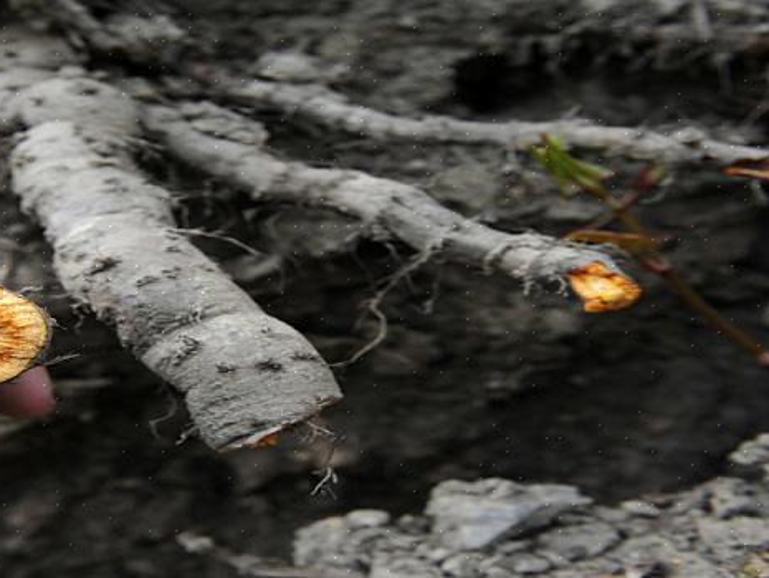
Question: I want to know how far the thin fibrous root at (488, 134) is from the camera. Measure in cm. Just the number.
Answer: 44.7

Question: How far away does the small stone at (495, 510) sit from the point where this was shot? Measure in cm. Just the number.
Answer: 43.6

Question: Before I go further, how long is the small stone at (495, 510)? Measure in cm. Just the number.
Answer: 5.1

